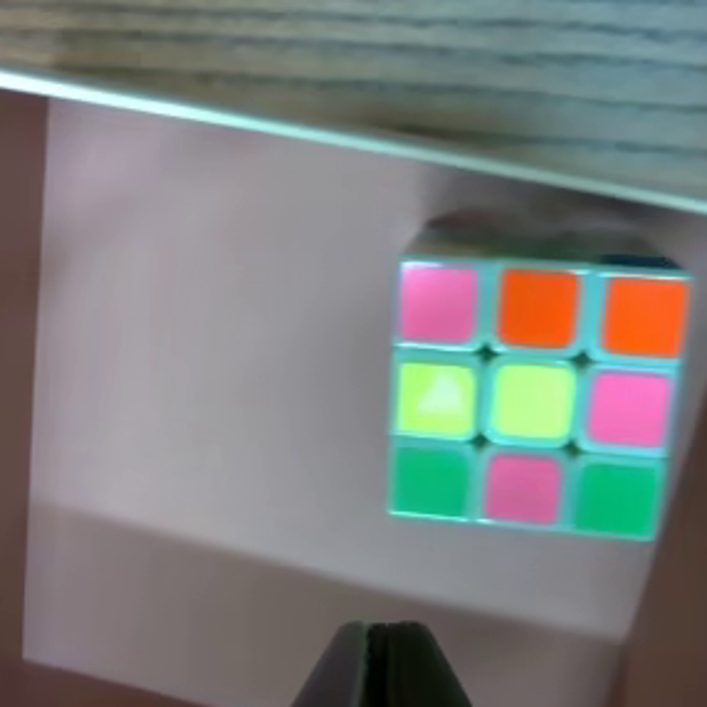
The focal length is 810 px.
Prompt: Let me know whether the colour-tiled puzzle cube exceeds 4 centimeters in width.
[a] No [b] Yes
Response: b

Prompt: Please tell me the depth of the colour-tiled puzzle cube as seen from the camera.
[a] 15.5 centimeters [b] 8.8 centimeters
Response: a

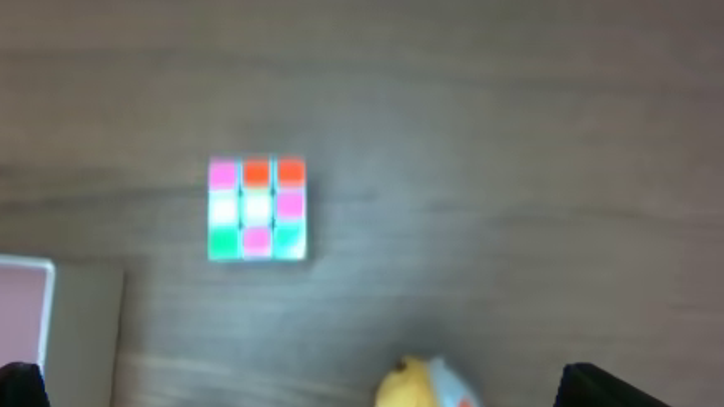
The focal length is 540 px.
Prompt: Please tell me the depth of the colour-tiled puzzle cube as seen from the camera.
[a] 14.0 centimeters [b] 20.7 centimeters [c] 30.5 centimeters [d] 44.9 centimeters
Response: c

